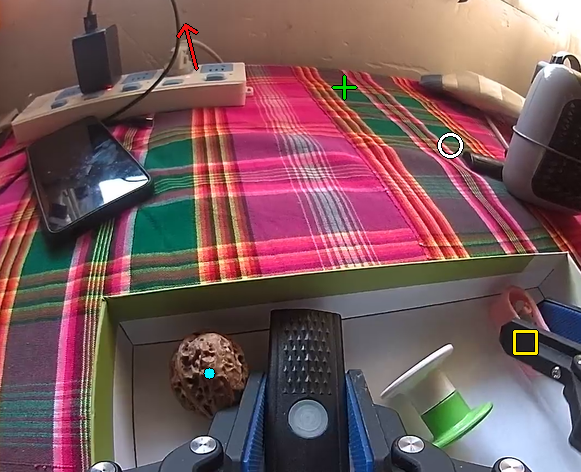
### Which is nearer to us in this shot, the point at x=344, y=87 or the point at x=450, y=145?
the point at x=450, y=145

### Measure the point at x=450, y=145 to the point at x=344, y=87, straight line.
about 147 mm

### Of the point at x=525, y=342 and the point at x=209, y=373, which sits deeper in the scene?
the point at x=525, y=342

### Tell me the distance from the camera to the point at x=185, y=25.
about 374 mm

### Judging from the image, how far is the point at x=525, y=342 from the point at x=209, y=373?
about 136 mm

